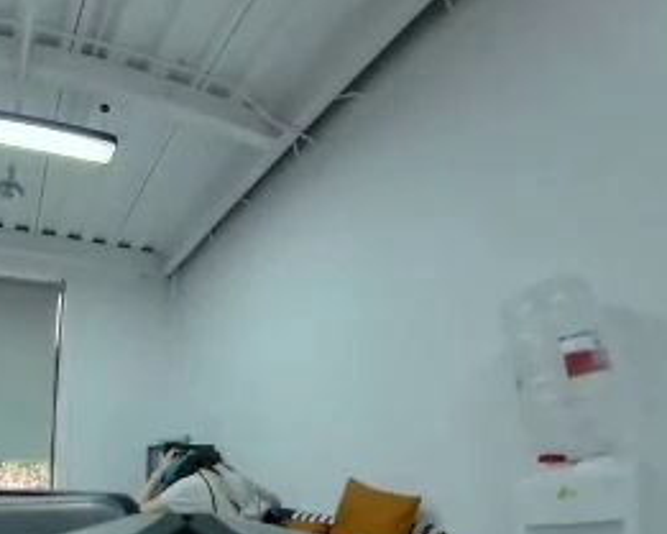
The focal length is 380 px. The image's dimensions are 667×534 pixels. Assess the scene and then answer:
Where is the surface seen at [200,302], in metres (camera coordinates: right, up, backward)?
(-1.111, -0.295, -3.144)

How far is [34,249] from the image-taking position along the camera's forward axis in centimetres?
269.9

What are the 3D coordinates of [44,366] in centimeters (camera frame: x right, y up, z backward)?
(-239.7, -82.2, -256.6)

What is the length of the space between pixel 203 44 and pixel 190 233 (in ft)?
5.601

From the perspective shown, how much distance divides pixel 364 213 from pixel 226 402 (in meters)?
1.598

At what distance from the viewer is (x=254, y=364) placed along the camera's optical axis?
7.962 ft

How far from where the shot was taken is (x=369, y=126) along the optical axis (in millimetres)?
2112

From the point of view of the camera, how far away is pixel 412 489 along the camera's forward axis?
147.1cm

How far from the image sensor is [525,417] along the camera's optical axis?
1.055m

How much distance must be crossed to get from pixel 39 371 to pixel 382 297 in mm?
2827

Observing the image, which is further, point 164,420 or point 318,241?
point 164,420

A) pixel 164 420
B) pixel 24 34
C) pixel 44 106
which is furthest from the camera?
pixel 164 420

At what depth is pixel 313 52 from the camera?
83.88 inches

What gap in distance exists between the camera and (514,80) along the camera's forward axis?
153.9cm

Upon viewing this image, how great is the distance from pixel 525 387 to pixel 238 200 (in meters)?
2.434

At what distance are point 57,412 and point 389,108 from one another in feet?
10.549

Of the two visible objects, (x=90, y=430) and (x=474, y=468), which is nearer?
(x=474, y=468)

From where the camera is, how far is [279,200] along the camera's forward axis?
102.09 inches

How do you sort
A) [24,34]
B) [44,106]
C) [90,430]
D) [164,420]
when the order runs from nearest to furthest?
[24,34]
[44,106]
[90,430]
[164,420]

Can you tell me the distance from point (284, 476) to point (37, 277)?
2748mm

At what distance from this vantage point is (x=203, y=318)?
304.7 cm

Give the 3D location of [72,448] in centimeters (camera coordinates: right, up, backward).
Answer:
(-202.4, -147.0, -239.5)

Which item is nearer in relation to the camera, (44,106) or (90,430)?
(44,106)
